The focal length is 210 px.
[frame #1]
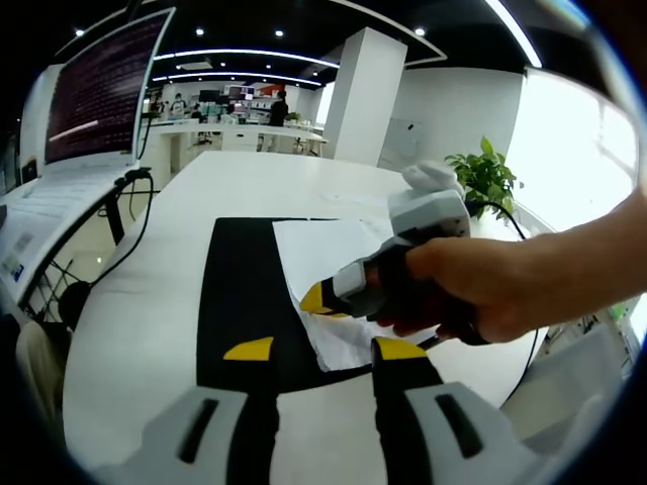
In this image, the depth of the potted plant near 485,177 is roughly 69.3 cm.
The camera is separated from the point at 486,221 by 86.5 cm.
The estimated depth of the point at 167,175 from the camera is 203.5 cm.
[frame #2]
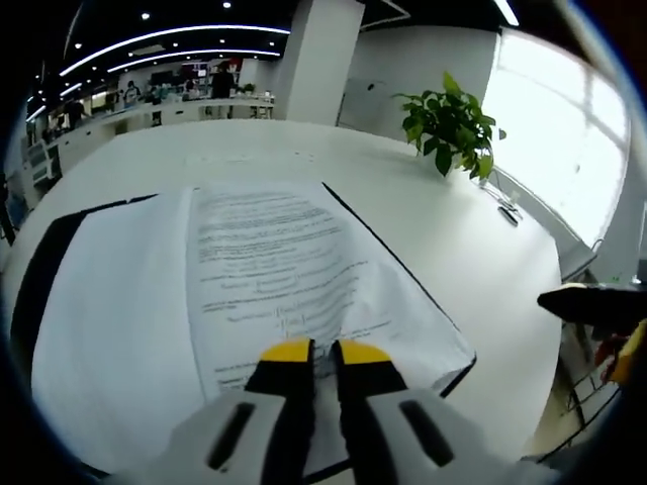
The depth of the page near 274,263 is 16.5 cm.
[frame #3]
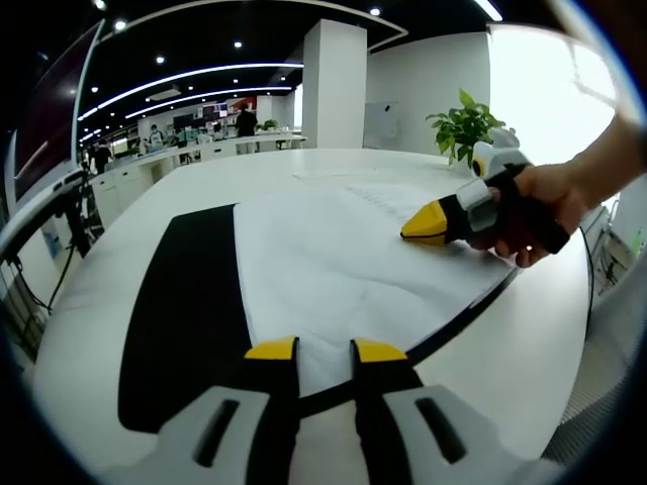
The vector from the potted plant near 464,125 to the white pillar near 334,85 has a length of 232.5 cm.
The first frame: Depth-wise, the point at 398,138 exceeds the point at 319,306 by 296.2 cm.
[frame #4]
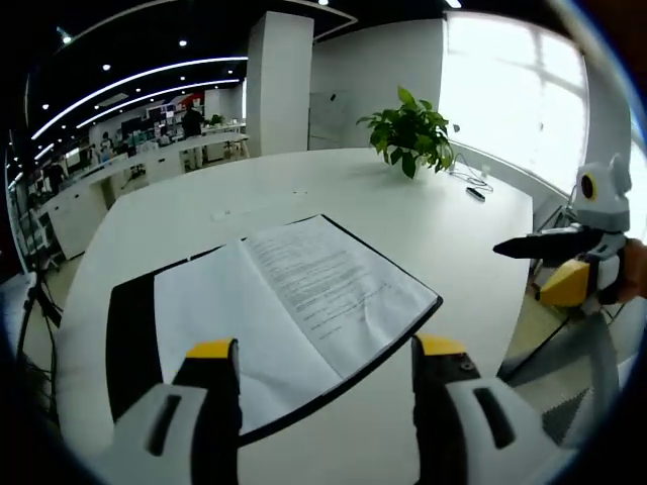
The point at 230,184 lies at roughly 65.9 cm from the camera.
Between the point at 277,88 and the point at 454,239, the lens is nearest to the point at 454,239.
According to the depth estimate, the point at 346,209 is 51.5 cm from the camera.
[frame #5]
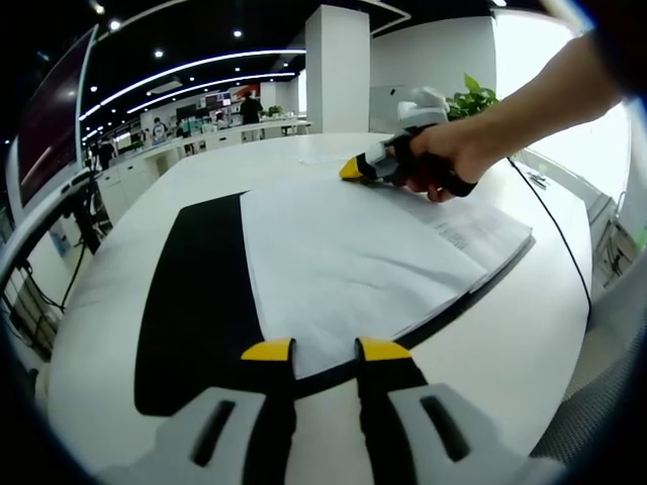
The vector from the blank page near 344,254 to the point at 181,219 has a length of 25.1 cm.
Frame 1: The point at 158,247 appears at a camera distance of 26.2 cm.
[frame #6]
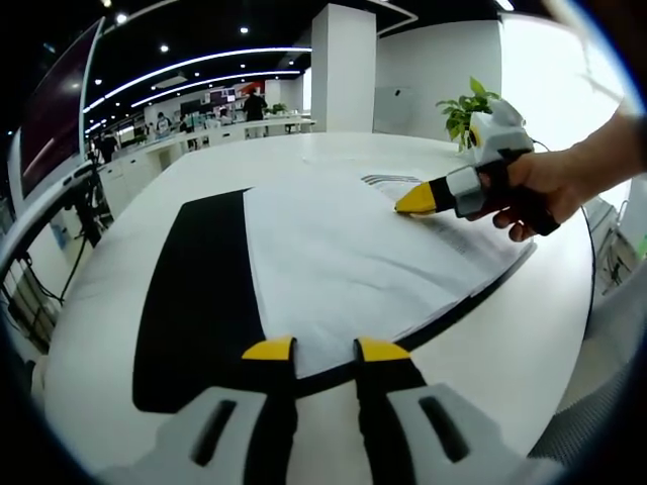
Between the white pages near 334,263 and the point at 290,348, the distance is 9.2 cm.
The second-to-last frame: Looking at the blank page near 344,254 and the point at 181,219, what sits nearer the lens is the blank page near 344,254.
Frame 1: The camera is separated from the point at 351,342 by 20.9 cm.
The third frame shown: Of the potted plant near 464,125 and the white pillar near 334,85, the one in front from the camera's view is the potted plant.
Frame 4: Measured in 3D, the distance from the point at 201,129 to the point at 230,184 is 415.8 cm.
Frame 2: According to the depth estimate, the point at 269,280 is 15.0 cm from the camera.
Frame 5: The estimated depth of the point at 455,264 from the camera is 16.6 cm.
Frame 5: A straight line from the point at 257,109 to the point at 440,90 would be 347.3 cm long.
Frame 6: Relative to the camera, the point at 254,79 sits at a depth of 498.3 cm.
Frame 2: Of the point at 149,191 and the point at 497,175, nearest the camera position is the point at 149,191.
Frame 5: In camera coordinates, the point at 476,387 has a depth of 8.4 cm.
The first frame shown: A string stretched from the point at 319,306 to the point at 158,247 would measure 27.5 cm.
